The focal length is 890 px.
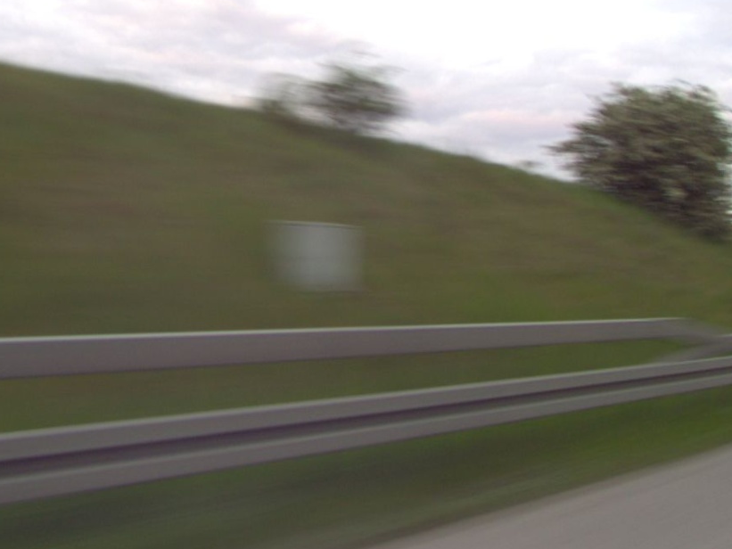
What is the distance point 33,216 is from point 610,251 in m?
16.3

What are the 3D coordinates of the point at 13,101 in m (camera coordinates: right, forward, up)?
(-6.25, 15.01, 2.99)

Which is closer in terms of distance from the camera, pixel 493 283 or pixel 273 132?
pixel 493 283

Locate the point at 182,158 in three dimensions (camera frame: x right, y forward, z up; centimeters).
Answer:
(-330, 1557, 200)

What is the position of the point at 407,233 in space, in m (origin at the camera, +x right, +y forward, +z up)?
(0.69, 16.72, 0.71)

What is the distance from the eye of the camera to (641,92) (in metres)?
34.6

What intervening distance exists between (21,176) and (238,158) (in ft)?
21.5

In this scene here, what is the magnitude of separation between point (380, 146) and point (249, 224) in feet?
39.9

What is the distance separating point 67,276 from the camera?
375 inches

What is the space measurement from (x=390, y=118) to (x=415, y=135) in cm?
300

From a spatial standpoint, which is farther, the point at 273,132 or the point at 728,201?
the point at 728,201

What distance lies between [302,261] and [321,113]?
9841mm

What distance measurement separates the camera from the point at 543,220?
79.3 feet

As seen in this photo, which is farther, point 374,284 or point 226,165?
point 226,165

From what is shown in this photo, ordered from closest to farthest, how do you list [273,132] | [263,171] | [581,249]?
1. [263,171]
2. [273,132]
3. [581,249]

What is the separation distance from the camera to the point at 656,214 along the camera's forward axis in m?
33.3

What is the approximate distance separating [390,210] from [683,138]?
1817 centimetres

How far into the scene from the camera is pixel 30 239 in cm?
994

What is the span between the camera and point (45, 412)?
6863 mm

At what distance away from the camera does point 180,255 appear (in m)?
11.3

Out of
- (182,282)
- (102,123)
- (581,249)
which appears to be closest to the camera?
(182,282)

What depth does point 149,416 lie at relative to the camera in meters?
7.60

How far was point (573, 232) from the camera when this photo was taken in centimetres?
2398
